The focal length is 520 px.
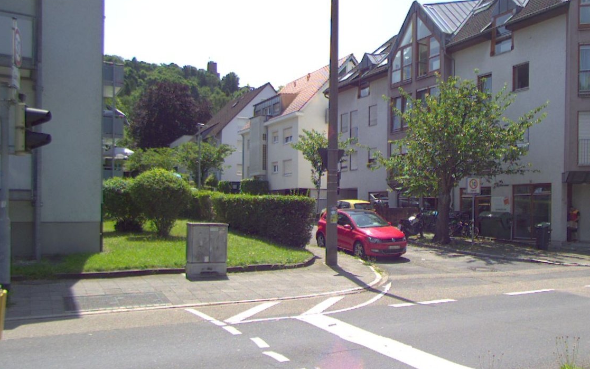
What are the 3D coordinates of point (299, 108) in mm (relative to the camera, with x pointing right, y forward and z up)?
(467, 45559, 6324)

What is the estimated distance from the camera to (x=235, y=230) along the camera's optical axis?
19.2 m

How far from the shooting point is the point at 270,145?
5017cm

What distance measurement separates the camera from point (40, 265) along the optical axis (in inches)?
440

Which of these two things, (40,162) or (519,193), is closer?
(40,162)

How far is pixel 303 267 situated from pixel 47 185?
648cm

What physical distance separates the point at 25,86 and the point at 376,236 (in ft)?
33.3

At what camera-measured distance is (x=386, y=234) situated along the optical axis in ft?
53.1

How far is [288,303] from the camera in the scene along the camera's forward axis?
897 centimetres

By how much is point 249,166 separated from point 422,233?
31.6m

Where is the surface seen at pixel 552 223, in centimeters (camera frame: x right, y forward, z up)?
(1164, 2258, -169)

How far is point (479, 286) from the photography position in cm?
1094

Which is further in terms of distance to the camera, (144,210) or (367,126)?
(367,126)

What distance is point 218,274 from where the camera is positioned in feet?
38.7

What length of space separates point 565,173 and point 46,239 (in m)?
19.8

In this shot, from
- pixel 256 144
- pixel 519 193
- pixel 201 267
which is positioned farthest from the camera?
pixel 256 144

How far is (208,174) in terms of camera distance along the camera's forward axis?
60.1 metres

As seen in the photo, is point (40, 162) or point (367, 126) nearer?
point (40, 162)

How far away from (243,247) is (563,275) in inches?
340

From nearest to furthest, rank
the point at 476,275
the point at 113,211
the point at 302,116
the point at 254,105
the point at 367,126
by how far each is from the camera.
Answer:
the point at 476,275
the point at 113,211
the point at 367,126
the point at 302,116
the point at 254,105

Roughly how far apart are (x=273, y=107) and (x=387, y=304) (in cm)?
4385

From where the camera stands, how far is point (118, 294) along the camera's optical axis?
9.48 meters

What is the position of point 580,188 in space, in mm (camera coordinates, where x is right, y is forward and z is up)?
(13147, 22989, -153)
